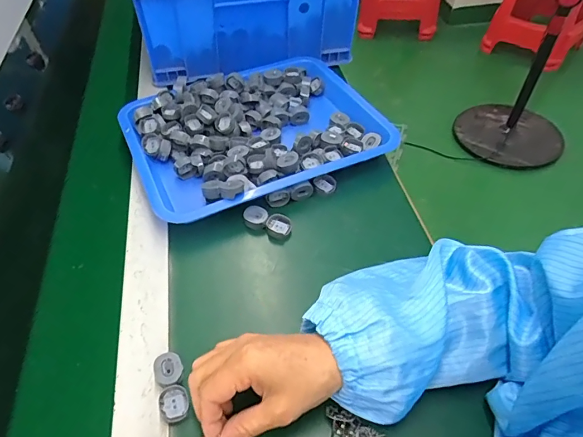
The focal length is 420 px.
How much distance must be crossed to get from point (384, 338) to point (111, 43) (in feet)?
2.278

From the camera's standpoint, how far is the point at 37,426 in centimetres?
34.6

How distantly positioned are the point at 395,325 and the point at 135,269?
281 mm

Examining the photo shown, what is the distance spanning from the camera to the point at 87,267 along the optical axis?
46.1cm

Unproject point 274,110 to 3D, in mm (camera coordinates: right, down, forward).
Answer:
(-25, -155, 598)

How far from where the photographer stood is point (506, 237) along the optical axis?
178.9cm

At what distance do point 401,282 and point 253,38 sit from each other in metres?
0.468

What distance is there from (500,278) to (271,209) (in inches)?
9.63

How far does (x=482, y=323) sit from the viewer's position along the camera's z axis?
355 mm

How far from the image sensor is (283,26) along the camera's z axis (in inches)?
25.63

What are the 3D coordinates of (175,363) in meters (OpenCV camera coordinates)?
(-0.105, 0.131, 0.370)

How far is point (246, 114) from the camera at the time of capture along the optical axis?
1.952ft

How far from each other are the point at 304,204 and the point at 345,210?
5.0 centimetres

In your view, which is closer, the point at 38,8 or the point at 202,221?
the point at 202,221

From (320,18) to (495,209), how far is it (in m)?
1.344

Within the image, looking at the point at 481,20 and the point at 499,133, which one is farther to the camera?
the point at 481,20

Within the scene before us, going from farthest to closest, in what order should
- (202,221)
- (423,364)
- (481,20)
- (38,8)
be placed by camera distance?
(481,20), (38,8), (202,221), (423,364)

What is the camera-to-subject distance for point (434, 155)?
1599 millimetres

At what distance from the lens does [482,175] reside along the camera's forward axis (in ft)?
5.381

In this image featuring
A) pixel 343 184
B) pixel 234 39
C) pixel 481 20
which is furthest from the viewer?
pixel 481 20

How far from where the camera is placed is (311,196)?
20.40 inches

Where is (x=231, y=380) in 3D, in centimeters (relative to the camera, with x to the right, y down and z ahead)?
(-4.5, 12.2, 31.2)

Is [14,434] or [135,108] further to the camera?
[135,108]
